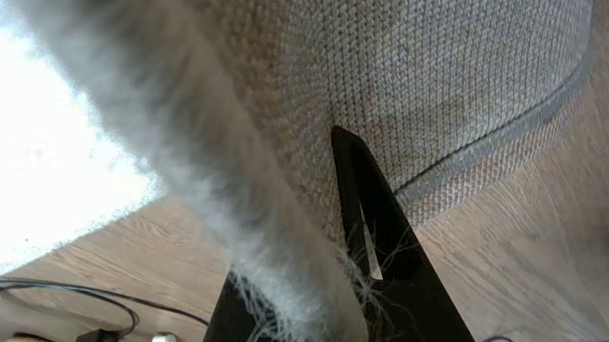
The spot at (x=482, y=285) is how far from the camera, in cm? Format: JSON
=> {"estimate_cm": 62.8}
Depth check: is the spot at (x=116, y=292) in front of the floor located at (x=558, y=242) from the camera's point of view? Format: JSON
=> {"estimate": false}
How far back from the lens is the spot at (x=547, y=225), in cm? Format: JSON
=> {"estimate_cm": 50.9}
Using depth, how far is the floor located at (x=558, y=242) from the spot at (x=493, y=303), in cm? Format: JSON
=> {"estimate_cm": 17.6}
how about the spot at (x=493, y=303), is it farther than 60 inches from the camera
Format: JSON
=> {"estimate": false}
